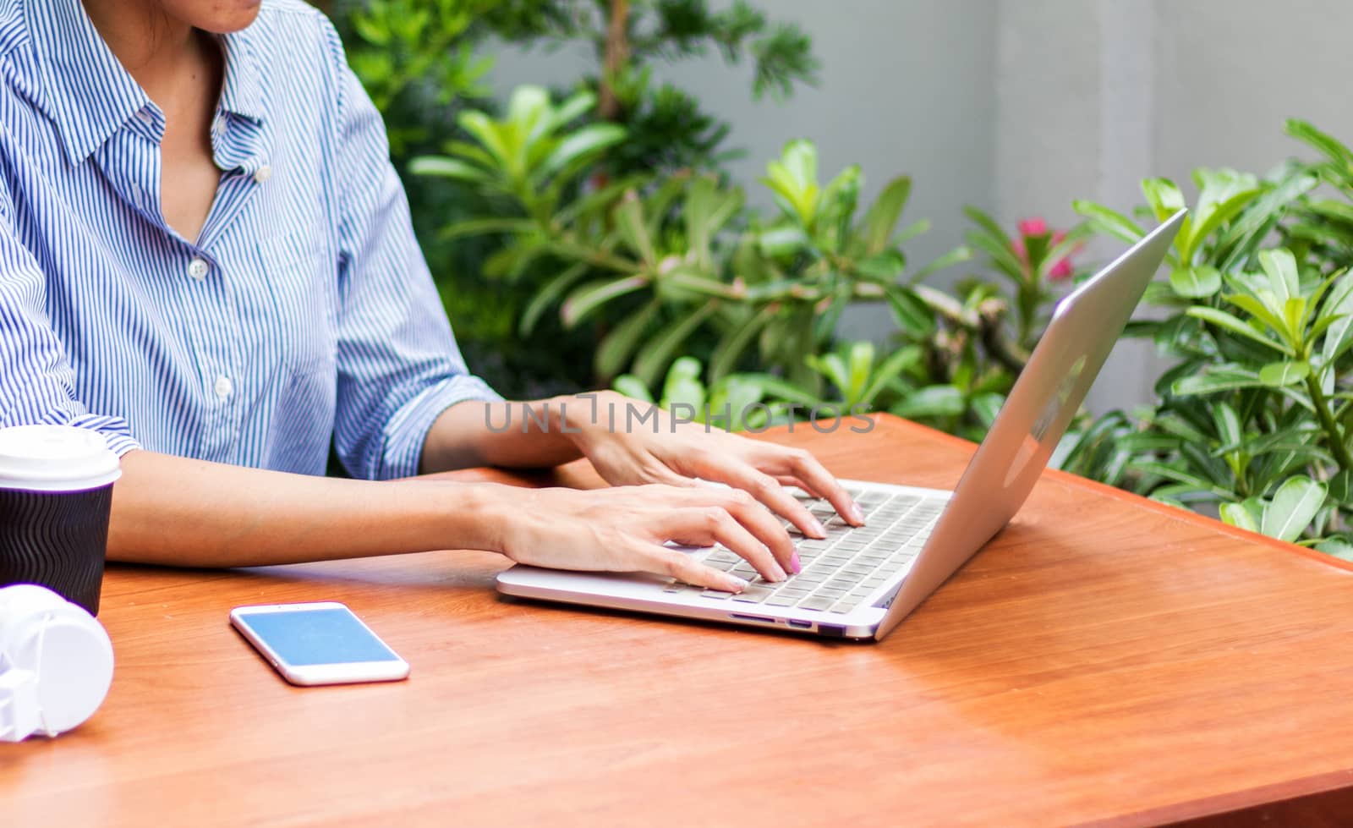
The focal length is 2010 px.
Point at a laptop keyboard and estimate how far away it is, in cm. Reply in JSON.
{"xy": [836, 556], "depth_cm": 107.9}
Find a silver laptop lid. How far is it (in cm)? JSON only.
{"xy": [1032, 417], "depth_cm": 101.4}
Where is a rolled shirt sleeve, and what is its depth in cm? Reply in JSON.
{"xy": [387, 309], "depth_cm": 144.0}
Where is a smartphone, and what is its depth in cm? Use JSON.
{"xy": [318, 643], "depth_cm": 95.6}
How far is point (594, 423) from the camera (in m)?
1.25
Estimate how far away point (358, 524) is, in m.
1.08
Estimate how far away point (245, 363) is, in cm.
130.5
